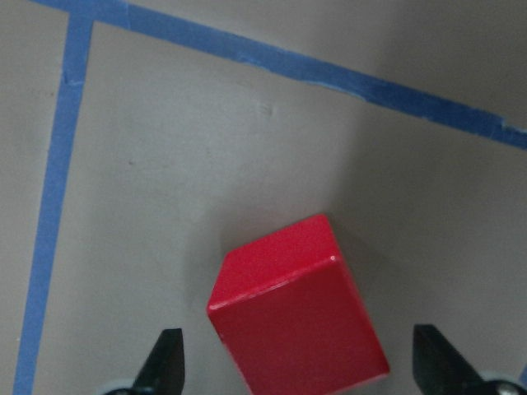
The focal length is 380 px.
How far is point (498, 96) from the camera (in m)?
0.155
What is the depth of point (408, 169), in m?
0.164
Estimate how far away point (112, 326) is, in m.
0.189
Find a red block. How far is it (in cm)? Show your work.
Location: (288, 314)
Edge pixels: (227, 347), (357, 292)
Size in the image = sqrt((357 - 227)^2 + (347 - 292)^2) = 141 px
Real size ≈ 4.8 cm
Distance from the camera = focal length * real size / size in the image = 380 * 4.8 / 141 = 12.9 cm
